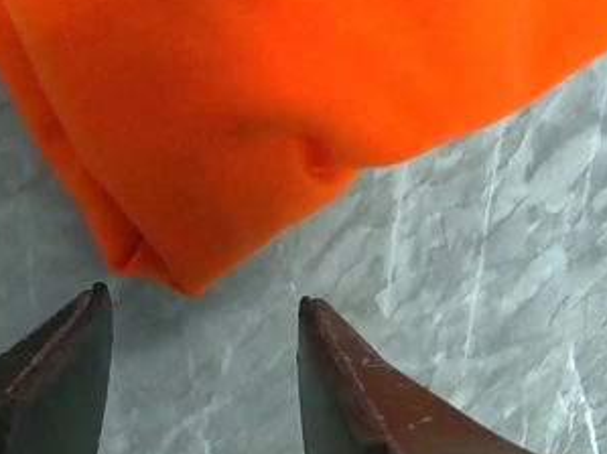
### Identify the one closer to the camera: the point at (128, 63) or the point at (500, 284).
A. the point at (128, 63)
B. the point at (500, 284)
A

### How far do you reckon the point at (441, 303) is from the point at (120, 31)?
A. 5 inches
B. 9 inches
A

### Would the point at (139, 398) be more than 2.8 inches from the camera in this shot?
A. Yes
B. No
A

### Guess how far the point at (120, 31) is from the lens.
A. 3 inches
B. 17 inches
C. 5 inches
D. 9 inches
C

